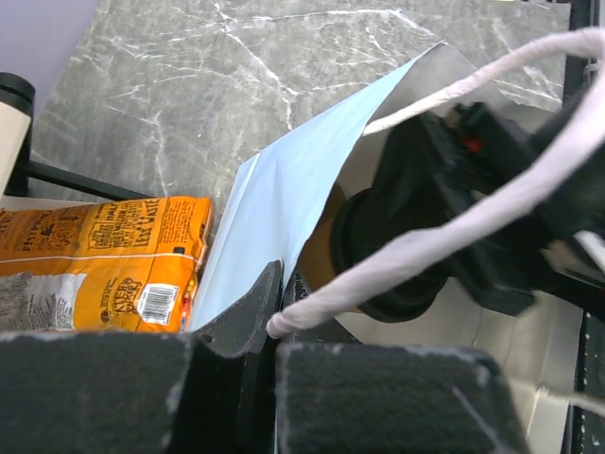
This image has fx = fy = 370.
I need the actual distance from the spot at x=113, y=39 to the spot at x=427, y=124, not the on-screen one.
61.0 cm

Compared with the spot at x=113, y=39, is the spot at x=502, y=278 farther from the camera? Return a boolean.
false

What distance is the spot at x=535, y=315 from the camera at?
36.4 cm

